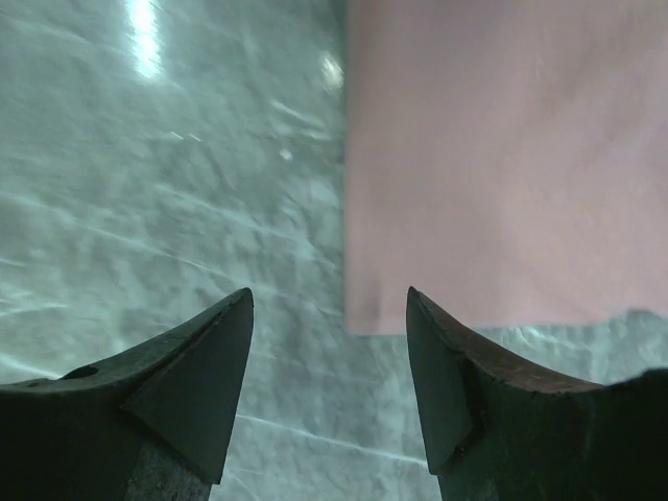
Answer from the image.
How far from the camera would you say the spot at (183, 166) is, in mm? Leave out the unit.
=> 180
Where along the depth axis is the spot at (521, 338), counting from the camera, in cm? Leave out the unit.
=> 22.9
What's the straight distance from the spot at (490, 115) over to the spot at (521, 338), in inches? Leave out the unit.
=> 4.8
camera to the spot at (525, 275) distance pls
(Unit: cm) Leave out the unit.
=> 21.7
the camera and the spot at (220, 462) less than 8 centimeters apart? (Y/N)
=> N.
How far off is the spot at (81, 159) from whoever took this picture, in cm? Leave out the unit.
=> 17.4
